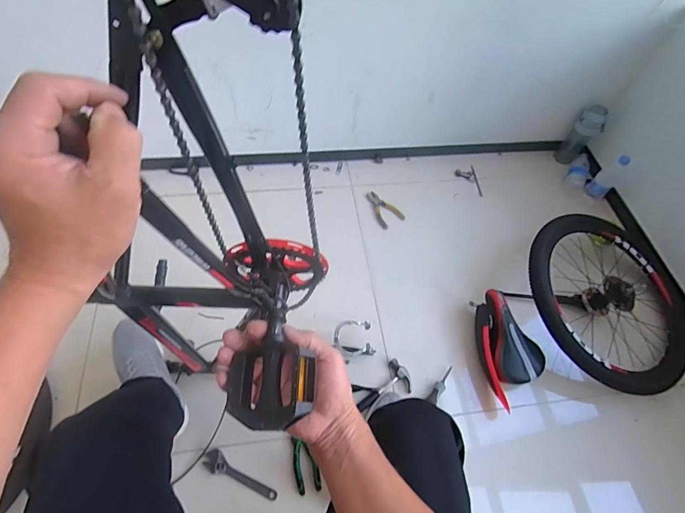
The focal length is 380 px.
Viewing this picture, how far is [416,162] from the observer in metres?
1.416

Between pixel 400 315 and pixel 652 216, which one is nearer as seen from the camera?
pixel 400 315

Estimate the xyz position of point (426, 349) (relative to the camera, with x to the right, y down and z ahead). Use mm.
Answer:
(231, 257, 1072)

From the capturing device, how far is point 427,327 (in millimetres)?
1118

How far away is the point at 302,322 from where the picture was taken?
110.6 centimetres

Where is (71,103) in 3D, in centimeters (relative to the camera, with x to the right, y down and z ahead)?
(-15.0, -8.5, 20.8)

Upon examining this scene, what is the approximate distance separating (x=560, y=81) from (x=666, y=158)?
38.7cm

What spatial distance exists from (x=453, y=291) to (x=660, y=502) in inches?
41.87

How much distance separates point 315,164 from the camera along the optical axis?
1.377 meters

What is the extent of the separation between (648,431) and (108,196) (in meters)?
1.741

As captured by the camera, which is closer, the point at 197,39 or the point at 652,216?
the point at 197,39

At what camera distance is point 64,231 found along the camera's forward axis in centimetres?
20.9

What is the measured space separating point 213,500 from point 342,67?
1.132 m

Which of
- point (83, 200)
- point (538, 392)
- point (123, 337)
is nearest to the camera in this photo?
point (83, 200)

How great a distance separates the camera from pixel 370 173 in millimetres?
1374

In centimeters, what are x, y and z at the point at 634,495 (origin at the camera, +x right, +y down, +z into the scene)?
(109.6, 90.2, 148.7)

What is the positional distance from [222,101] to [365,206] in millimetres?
558

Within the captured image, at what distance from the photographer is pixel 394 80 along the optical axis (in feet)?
3.776

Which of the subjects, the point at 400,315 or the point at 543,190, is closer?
the point at 400,315

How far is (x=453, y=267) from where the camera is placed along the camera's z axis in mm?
1201

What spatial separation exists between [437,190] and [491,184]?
19.6cm

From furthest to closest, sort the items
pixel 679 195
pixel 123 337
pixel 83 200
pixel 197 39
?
pixel 679 195
pixel 197 39
pixel 123 337
pixel 83 200

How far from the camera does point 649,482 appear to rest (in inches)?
55.93
